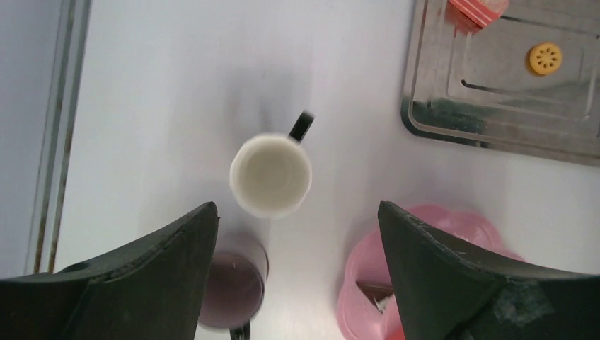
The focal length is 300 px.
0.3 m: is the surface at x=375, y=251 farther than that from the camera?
Yes

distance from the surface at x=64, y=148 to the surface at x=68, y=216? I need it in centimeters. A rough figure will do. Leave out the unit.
9

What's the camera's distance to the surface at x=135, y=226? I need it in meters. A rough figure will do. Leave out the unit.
0.41

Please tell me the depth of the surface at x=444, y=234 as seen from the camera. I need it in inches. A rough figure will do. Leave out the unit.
4

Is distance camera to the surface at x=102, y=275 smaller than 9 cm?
Yes

